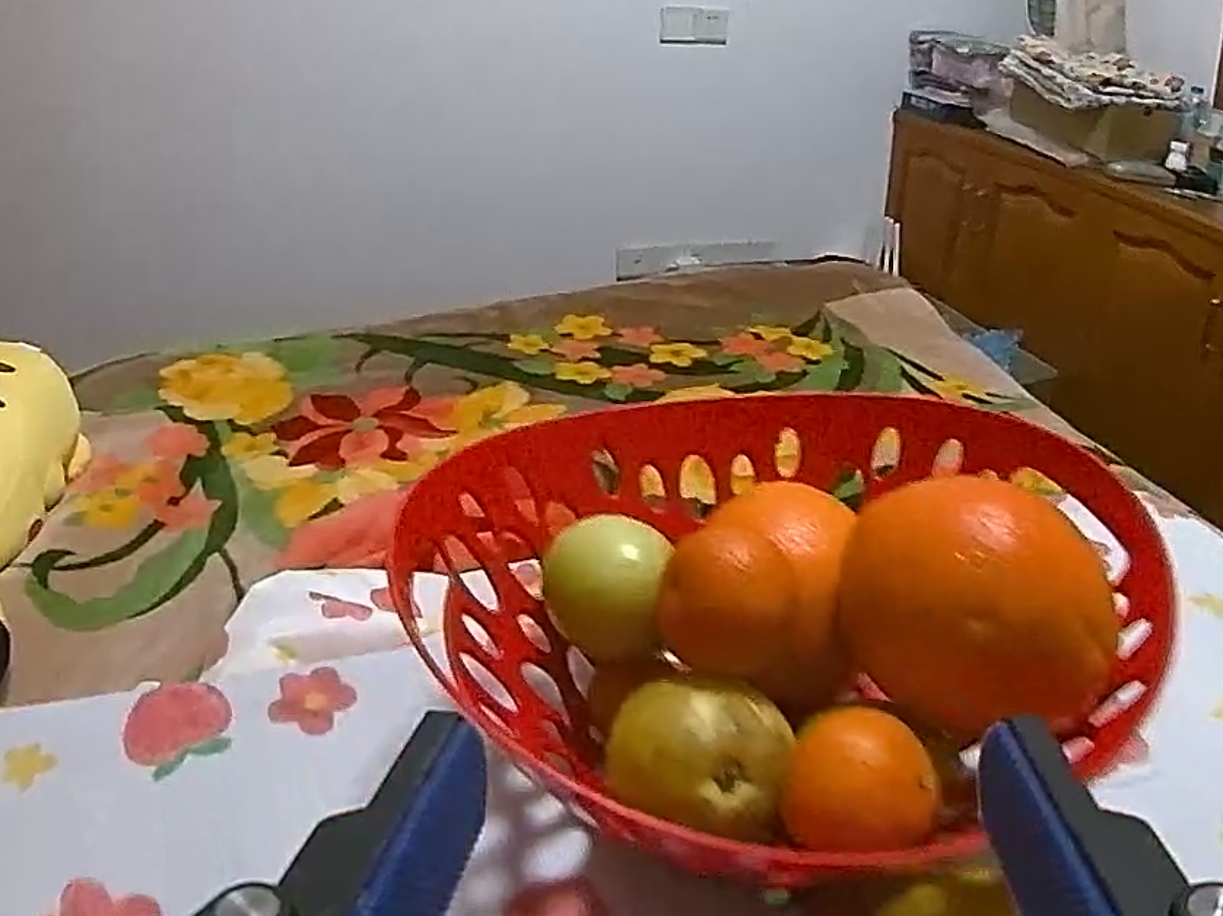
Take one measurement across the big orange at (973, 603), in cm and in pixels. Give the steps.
True size ≈ 8.0 cm
Edge pixels: (839, 625), (1107, 583)
Apparent size = √((1107 − 839)² + (625 − 583)²) = 271 px
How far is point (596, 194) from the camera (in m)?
2.04
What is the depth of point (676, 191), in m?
2.12
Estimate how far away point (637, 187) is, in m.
2.07
